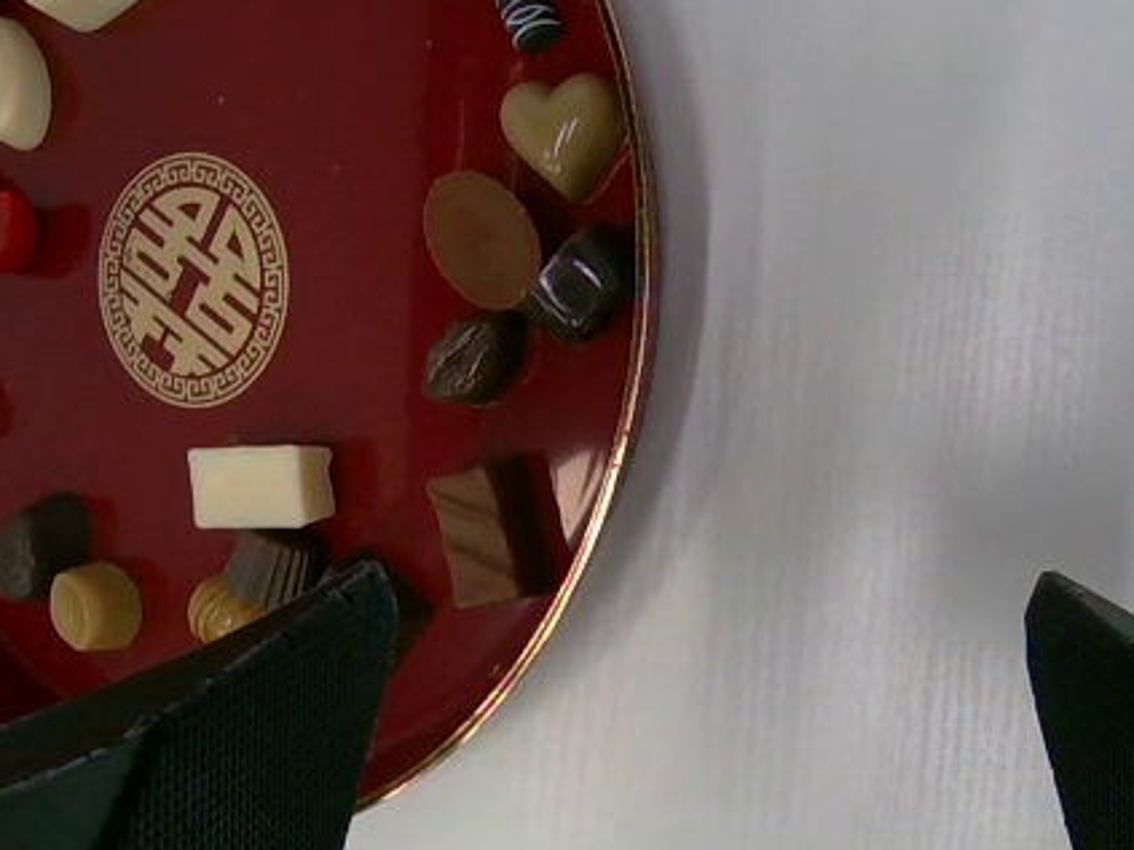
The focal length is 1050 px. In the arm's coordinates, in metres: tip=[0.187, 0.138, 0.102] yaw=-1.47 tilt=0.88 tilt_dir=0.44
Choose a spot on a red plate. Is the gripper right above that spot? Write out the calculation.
Red plate: pixel (312, 41)
Where the gripper would land: (866, 527)
Gap right in the picture ~ -0.146 m
Gap up in the picture ~ 0.120 m
Picture right, in the arm's axes = (cos(yaw), sin(yaw)) = (cos(-1.47), sin(-1.47)) = (0.101, -0.995)
Picture up, in the arm's axes = (-sin(yaw), cos(yaw)) = (0.995, 0.101)
Move = gap right * picture right + gap up * picture up = -0.146 * (0.101, -0.995) + 0.120 * (0.995, 0.101) = (0.105, 0.157) m
New position = tip + move = (0.187, 0.138) + (0.105, 0.157) = (0.292, 0.295) m
Length of the move = sqrt(0.105**2 + 0.157**2) = 0.189 m
Lined up (within 0.02 m)? 0.189 >= 0.02, so no
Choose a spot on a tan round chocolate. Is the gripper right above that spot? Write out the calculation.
Tan round chocolate: pixel (481, 234)
Where the gripper would land: (866, 527)
Gap right in the picture ~ -0.084 m
Gap up in the picture ~ 0.065 m
Picture right, in the arm's axes = (cos(yaw), sin(yaw)) = (cos(-1.47), sin(-1.47)) = (0.101, -0.995)
Picture up, in the arm's axes = (-sin(yaw), cos(yaw)) = (0.995, 0.101)
Move = gap right * picture right + gap up * picture up = -0.084 * (0.101, -0.995) + 0.065 * (0.995, 0.101) = (0.056, 0.090) m
New position = tip + move = (0.187, 0.138) + (0.056, 0.090) = (0.243, 0.228) m
Length of the move = sqrt(0.056**2 + 0.090**2) = 0.106 m
Lined up (within 0.02 m)? 0.106 >= 0.02, so no
